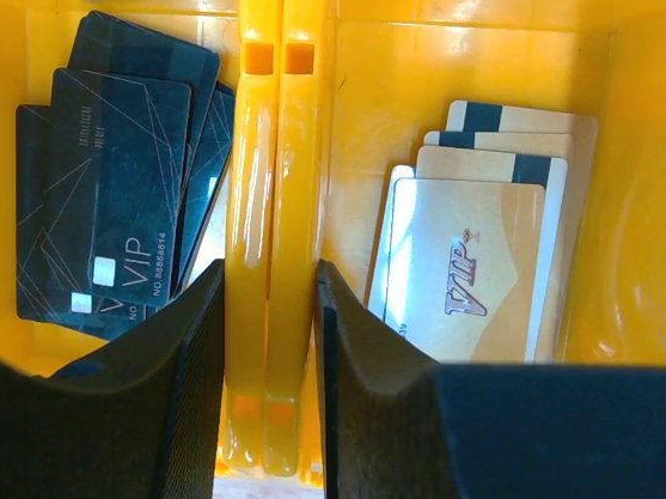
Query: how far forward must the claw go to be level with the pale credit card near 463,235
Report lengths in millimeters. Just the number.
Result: 36
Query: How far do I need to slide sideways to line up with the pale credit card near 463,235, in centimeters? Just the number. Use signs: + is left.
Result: -6.9
